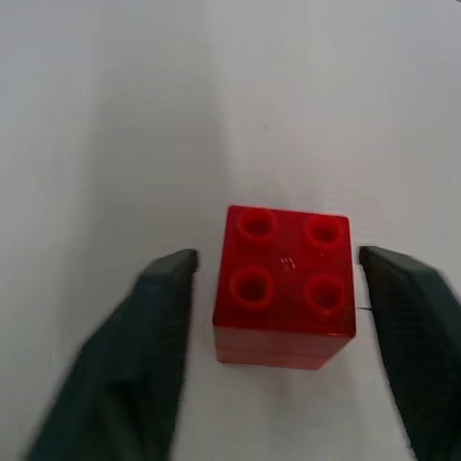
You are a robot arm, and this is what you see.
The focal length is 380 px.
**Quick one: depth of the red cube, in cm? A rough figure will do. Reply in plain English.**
By my estimate, the red cube is 9 centimetres from the camera.

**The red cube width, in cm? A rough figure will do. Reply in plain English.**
The real-world width of the red cube is close to 3 centimetres.

